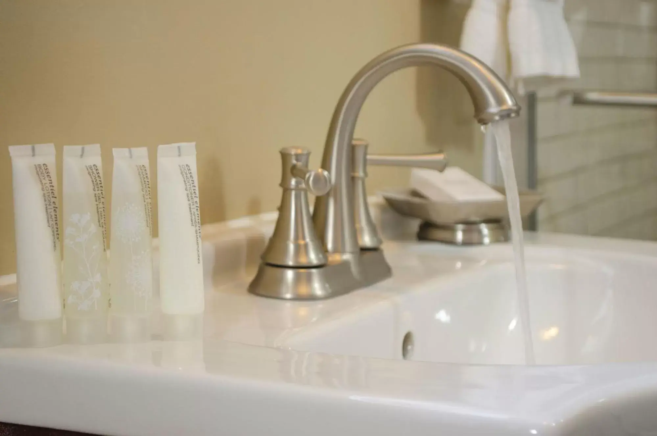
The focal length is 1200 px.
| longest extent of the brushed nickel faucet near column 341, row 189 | 0.209 m |
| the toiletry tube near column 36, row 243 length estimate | 0.107 m |
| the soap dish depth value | 0.974 m |
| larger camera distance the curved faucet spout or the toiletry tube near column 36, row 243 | the curved faucet spout |
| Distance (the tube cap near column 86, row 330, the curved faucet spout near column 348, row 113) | 0.269 m |
